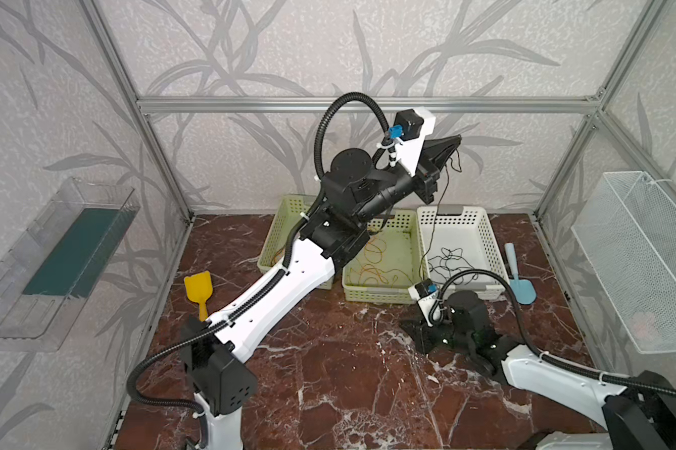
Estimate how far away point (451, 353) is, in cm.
93.0
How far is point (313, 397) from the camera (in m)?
0.859
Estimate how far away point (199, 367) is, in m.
0.497
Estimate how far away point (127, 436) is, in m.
0.811
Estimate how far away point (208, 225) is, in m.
1.211
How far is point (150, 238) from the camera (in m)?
1.073
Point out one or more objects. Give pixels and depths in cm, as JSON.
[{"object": "pink object in mesh basket", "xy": [643, 325], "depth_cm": 74.3}, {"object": "white wire mesh basket", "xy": [660, 296], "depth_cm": 78.5}, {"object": "yellow plastic scoop", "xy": [199, 286], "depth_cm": 104.3}]
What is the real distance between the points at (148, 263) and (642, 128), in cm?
131.0
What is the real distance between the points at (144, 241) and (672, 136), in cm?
130.4
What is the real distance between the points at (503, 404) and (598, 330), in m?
0.387
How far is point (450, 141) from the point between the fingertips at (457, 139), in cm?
2.1
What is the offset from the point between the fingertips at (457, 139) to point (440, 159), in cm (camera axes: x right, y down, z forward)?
-2.5, 2.9, 0.6
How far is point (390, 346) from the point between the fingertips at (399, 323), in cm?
10.5
